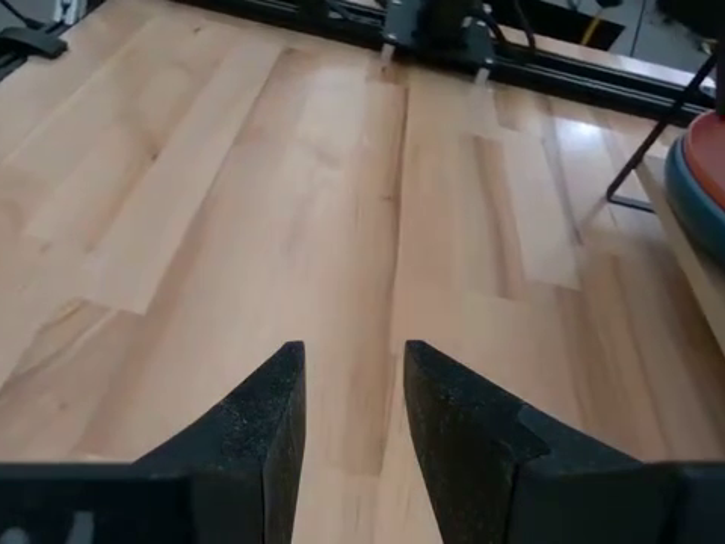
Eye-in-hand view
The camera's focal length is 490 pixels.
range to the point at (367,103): 467 mm
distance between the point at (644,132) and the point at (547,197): 217 mm
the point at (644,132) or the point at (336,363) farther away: The point at (644,132)
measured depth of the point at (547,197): 429 mm
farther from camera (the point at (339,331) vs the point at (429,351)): The point at (339,331)
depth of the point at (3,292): 242 mm
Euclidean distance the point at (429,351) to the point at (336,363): 171 mm
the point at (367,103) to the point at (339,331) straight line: 269 mm
